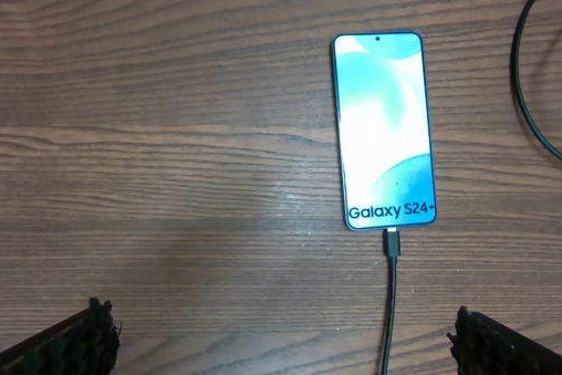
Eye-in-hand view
What's the physical length of the phone in inches? -> 6.2 in
gripper aperture needed for the phone in inches? -> 2.9 in
